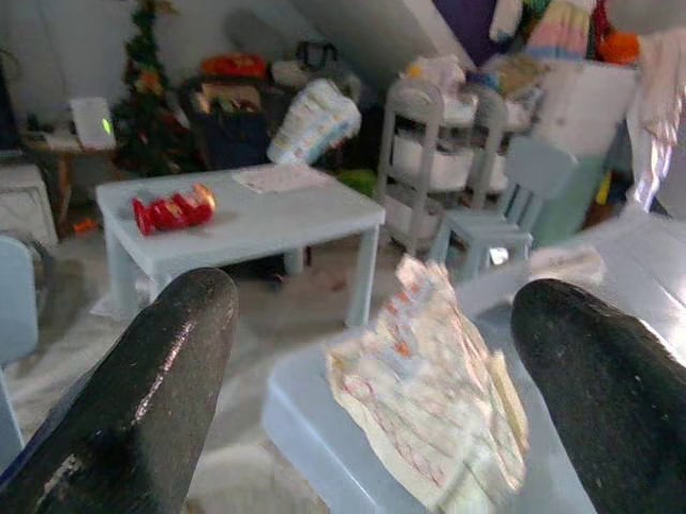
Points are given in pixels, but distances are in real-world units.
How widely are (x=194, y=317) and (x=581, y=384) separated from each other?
0.07 meters

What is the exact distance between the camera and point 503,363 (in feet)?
0.85

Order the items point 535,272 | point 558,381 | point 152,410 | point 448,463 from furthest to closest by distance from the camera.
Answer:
1. point 535,272
2. point 448,463
3. point 558,381
4. point 152,410

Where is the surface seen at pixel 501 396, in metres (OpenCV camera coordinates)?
(0.086, 0.079, 0.242)

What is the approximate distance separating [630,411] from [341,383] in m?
0.22

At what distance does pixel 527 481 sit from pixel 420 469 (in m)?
0.06

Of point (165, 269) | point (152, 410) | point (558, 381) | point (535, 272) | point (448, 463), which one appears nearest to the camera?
point (152, 410)

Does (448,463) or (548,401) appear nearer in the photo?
(548,401)

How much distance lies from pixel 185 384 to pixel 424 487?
182 millimetres

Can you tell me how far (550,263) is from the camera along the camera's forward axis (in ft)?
1.33

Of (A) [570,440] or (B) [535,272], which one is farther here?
(B) [535,272]

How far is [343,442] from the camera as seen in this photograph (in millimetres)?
242

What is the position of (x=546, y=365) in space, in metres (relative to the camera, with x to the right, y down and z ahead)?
(0.041, 0.023, 0.089)

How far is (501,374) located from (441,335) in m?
0.04

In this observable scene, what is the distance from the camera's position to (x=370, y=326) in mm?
324

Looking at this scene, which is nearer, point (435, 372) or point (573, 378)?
point (573, 378)

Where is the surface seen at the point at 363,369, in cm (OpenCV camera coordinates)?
(1.1, 7.5, 28.4)

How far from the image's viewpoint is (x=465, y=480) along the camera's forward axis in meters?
0.21

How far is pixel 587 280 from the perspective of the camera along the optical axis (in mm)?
377

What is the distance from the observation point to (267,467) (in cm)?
101.2

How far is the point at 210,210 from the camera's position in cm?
105.5

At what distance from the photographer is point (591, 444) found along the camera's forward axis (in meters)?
0.07

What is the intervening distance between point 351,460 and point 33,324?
2.066 feet
